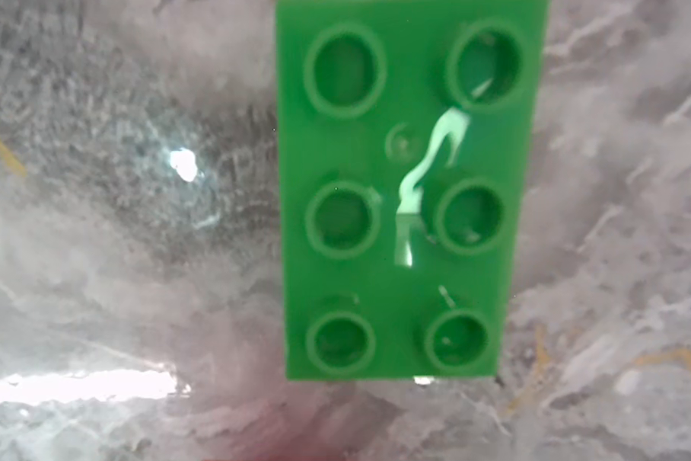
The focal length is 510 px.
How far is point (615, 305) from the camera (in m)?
0.093
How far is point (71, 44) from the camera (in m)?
0.079
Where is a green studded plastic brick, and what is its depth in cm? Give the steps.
Position in the image: (407, 75)
Edges: (281, 187), (522, 182)
Apparent size = √((522 − 281)² + (187 − 182)²) = 241 px
True size ≈ 3.0 cm
Distance from the camera = focal length × true size ÷ apparent size = 510 × 3.0 ÷ 241 = 6.3 cm
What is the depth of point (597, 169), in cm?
8.4
